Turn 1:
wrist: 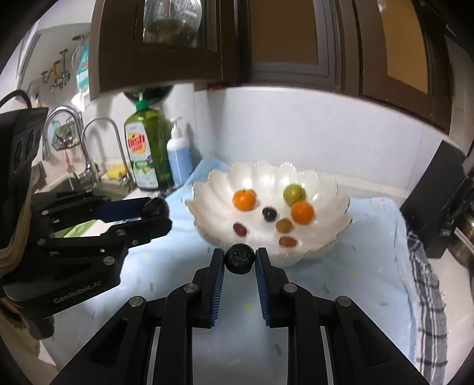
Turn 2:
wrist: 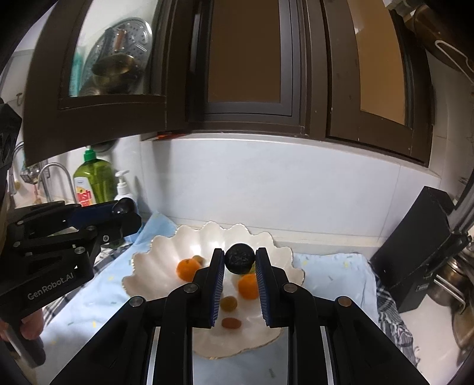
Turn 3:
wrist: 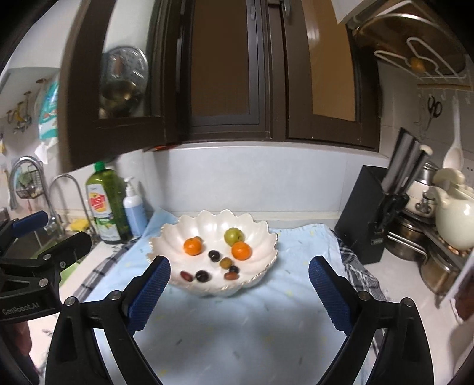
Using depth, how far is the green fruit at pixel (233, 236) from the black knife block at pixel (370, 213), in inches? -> 13.1 inches
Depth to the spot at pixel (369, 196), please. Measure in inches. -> 13.1 inches
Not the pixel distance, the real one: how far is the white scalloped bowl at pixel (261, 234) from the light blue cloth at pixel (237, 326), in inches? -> 9.2 inches
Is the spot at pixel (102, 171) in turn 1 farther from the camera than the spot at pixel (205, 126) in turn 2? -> yes
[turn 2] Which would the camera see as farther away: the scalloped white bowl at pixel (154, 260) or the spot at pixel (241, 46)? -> the spot at pixel (241, 46)
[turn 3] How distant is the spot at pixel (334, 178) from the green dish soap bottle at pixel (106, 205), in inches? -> 26.0 inches
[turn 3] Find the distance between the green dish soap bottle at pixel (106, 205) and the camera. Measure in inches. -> 16.1 inches
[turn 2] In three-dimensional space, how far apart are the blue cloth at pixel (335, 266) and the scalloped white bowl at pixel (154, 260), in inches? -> 14.5 inches
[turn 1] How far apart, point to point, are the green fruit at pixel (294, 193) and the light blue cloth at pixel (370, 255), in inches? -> 7.7 inches
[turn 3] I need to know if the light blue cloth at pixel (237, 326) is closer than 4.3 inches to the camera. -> no
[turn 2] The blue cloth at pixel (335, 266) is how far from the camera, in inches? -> 13.2 inches
